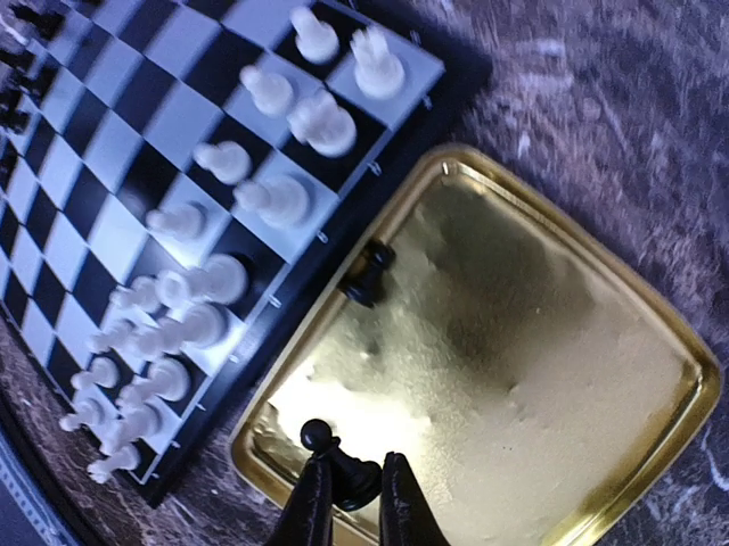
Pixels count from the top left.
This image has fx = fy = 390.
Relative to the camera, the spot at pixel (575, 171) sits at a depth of 13.7 cm.
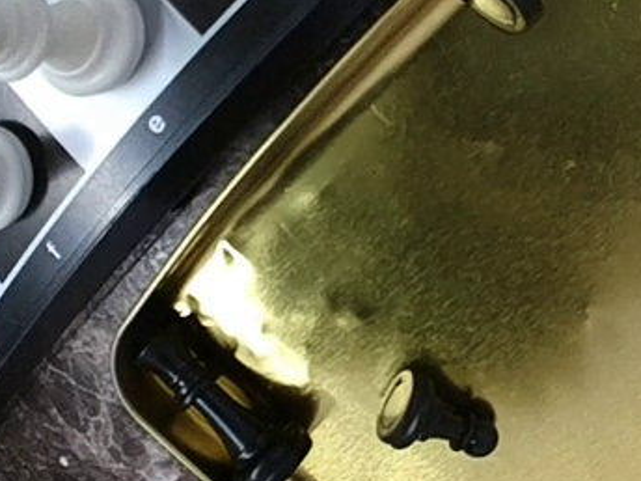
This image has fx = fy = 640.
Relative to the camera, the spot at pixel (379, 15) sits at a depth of 10.0 cm.
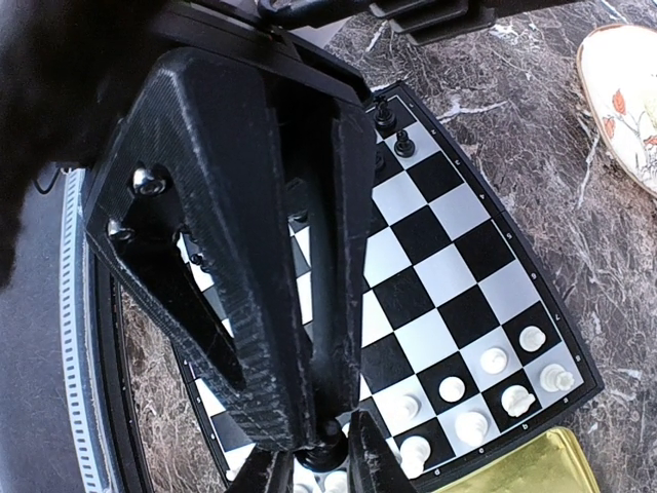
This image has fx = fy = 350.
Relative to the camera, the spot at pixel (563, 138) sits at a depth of 22.8 cm.
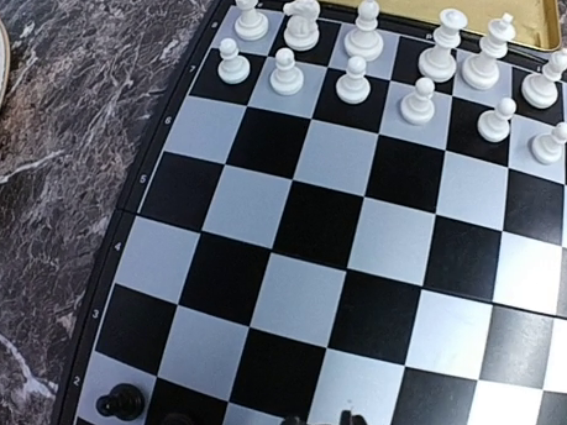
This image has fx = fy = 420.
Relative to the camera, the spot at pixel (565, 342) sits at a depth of 14.8 cm.
